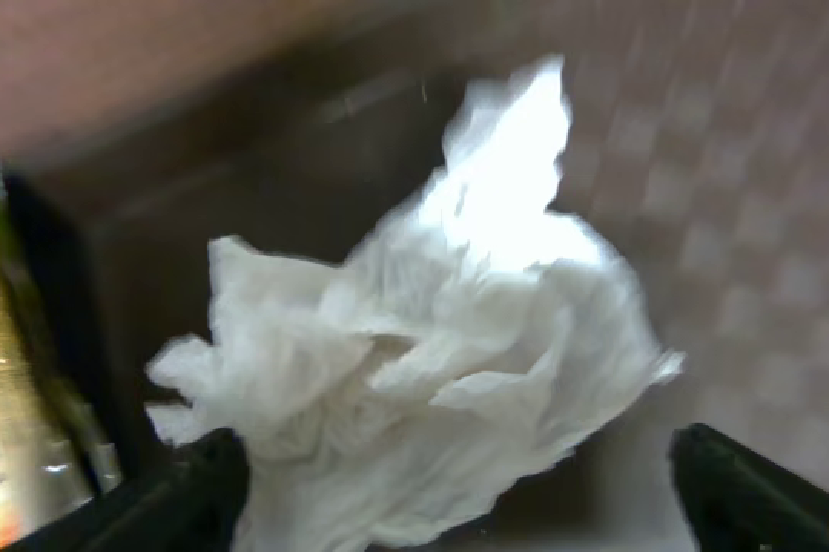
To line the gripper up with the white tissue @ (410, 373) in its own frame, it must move 19 millimeters up.
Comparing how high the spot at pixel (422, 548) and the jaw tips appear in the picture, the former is lower.
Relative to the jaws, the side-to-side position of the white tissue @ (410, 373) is 7 millimeters left.
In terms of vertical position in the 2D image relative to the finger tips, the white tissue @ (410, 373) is further up.
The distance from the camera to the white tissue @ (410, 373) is 86 millimeters.
